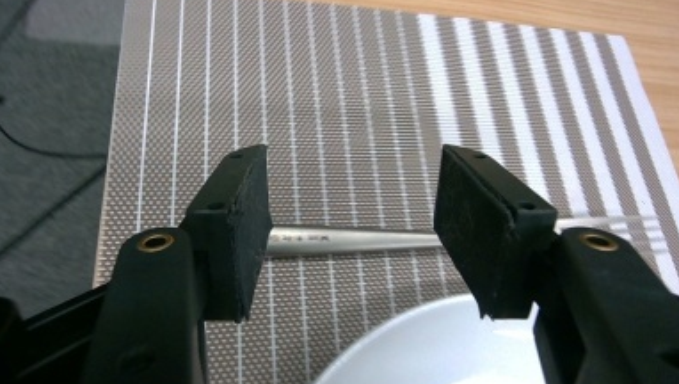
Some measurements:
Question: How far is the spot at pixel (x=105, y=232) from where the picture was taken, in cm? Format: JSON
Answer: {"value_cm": 15.3}

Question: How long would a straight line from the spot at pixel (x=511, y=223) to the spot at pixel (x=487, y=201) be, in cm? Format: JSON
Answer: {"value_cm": 0.9}

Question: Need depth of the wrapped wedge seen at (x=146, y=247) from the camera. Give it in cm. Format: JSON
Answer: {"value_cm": null}

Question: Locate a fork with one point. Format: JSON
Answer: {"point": [359, 240]}

